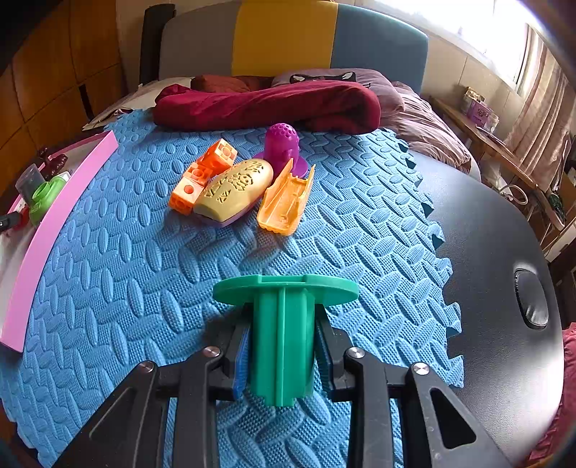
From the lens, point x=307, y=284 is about 95 mm away.
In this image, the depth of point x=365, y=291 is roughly 142 mm.
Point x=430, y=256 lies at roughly 165 mm from the camera.
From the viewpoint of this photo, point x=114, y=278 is 129 mm away.
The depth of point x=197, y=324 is 121 mm.
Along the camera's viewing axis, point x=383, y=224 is 178 mm out.
